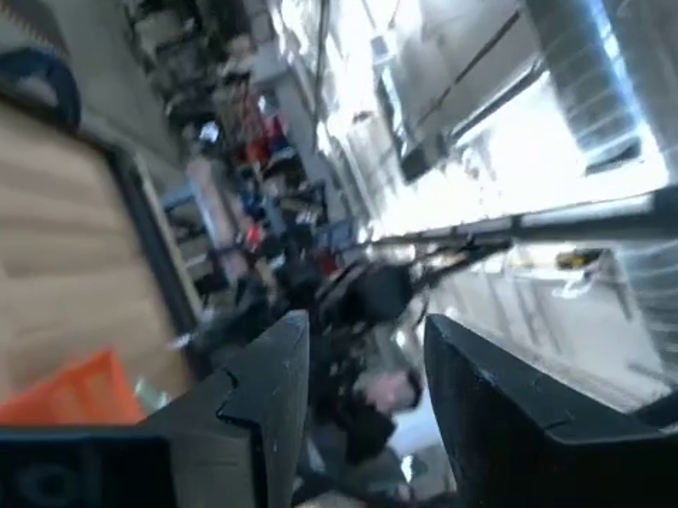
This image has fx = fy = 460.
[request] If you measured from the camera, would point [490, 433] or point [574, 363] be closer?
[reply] point [490, 433]
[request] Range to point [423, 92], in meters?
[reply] 4.00
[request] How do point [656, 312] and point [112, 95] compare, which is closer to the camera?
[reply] point [656, 312]
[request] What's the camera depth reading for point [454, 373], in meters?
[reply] 0.09
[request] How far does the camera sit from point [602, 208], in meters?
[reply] 1.93
